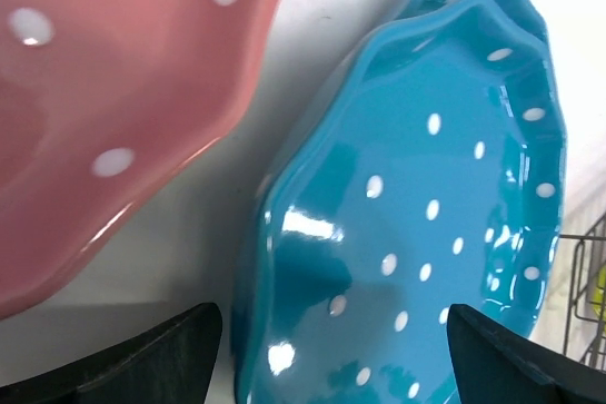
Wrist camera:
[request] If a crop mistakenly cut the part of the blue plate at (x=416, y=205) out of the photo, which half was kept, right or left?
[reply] left
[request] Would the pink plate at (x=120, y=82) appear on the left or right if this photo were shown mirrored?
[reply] right
